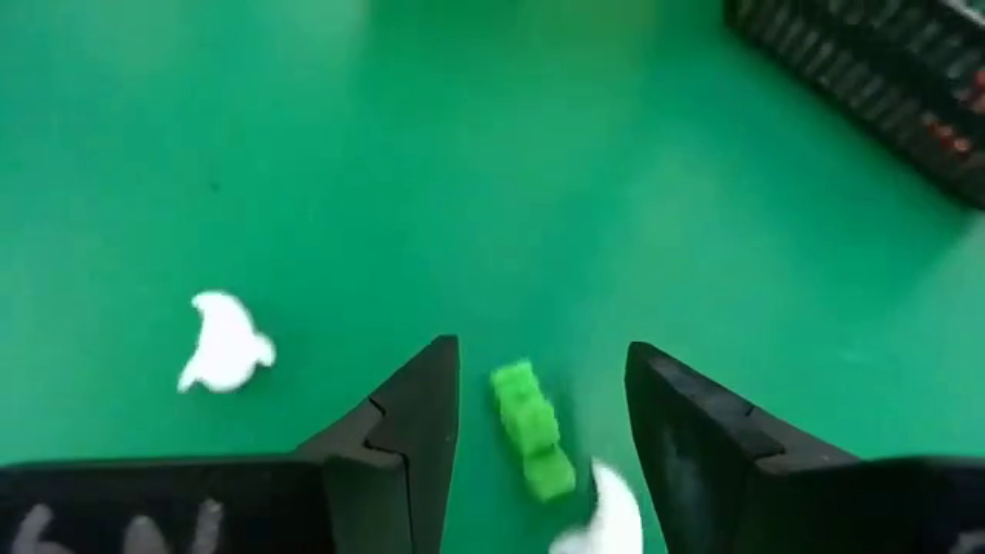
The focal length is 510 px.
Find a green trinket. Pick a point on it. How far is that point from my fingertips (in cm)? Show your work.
Where the fingertips would meet: at (545, 364), depth ≈ 10.9 cm
Green trinket: at (530, 428), depth ≈ 13.6 cm
Forward = object depth - fingertip depth = 13.6 - 10.9 = 2.7 cm
Right of the fingertips ≈ -0.1 cm
Down from the fingertips ≈ 2.2 cm
Distance = √(forward² + right² + down²) = √(2.7² + (-0.1)² + 2.2²) = 3.5 cm
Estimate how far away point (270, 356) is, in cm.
14.1
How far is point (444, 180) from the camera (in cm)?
17.4
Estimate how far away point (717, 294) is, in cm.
16.6
